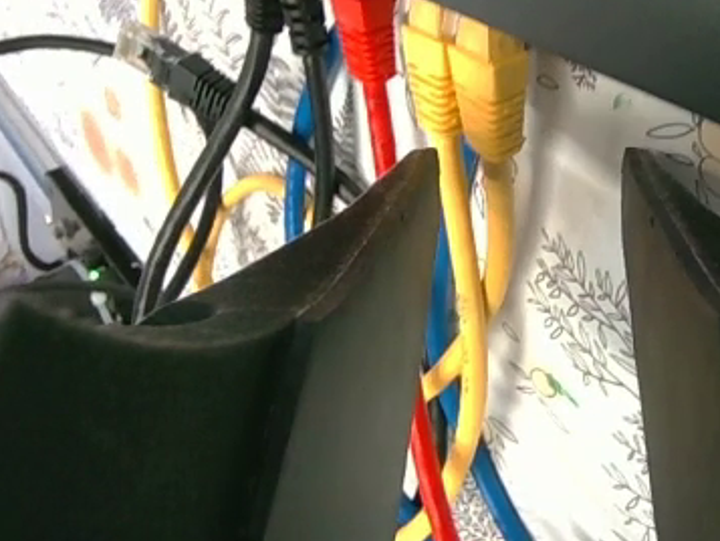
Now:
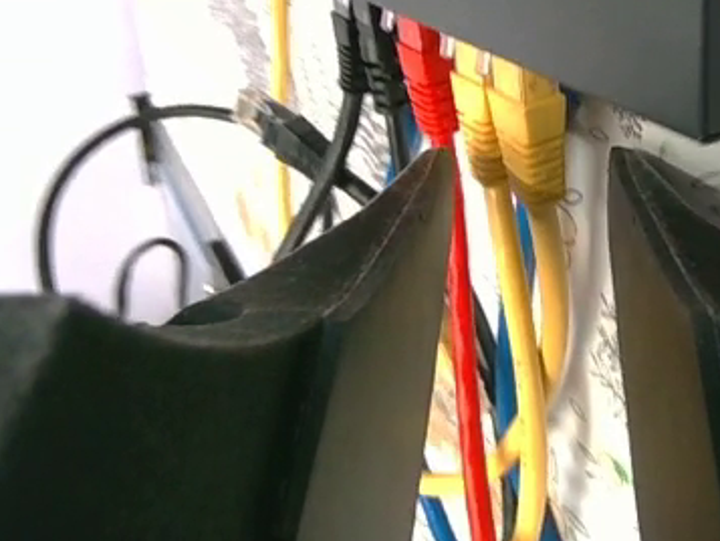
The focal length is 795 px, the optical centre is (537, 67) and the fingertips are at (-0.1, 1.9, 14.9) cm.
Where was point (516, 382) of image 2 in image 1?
[458, 315]
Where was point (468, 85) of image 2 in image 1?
[424, 40]
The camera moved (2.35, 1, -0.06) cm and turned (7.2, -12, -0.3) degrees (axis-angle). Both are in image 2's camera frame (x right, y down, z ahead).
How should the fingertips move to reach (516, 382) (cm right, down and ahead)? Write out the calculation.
Same point in image 1: (458, 315)
Lens distortion: small
Without the rotation = (458, 315) rotated by (-7.2, 12, 0.3) degrees = (624, 430)
Shift in x = 624 - 516 = 108 px
Pixels from centre = 624 - 537 = 87 px
Depth = (focal length * move right - pixels from centre * move ahead) / shift = (795 * 2.35 - 87 * (-0.06)) / 108 = (1868.25 - (-5.22)) / 108 = 1873.47 / 108 = 17.3 cm
Right of the camera = (x - centre x) * depth / focal length = (516 - 537) * 17.3 / 795 = -0.5 cm
Down from the camera = (y - centre y) * depth / focal length = (382 - 67) * 17.3 / 795 = 6.9 cm
From the fingertips = (right, down, depth) - fingertips = (-0.5, 6.9, 17.3) - (-0.1, 1.9, 14.9) = (-0.4, 5.0, 2.4) cm
Would the fingertips close on that exact spot? no
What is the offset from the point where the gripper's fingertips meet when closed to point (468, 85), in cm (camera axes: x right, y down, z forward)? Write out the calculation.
Same point in image 1: (424, 40)
Lens distortion: small
Without the rotation = (424, 40) rotated by (-7.2, 12, 0.3) degrees = (591, 140)
Shift in x = 591 - 468 = 123 px
Pixels from centre = 591 - 537 = 54 px
Depth = (focal length * move right - pixels from centre * move ahead) / shift = (795 * 2.35 - 54 * (-0.06)) / 123 = (1868.25 - (-3.24)) / 123 = 1871.49 / 123 = 15.2 cm
Right of the camera = (x - centre x) * depth / focal length = (468 - 537) * 15.2 / 795 = -1.3 cm
Down from the camera = (y - centre y) * depth / focal length = (85 - 67) * 15.2 / 795 = 0.3 cm
From the fingertips = (right, down, depth) - fingertips = (-1.3, 0.3, 15.2) - (-0.1, 1.9, 14.9) = (-1.2, -1.6, 0.3) cm
Would the fingertips close on that exact spot? maybe
